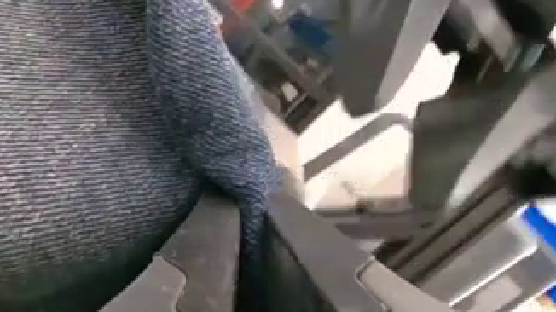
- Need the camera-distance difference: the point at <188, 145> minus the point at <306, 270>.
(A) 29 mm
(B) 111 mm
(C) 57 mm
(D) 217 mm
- A
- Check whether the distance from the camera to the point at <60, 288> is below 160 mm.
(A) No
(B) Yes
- B
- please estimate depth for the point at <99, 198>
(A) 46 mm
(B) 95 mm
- B
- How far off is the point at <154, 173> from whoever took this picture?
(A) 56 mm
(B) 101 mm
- B
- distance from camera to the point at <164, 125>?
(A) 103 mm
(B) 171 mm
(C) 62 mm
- A
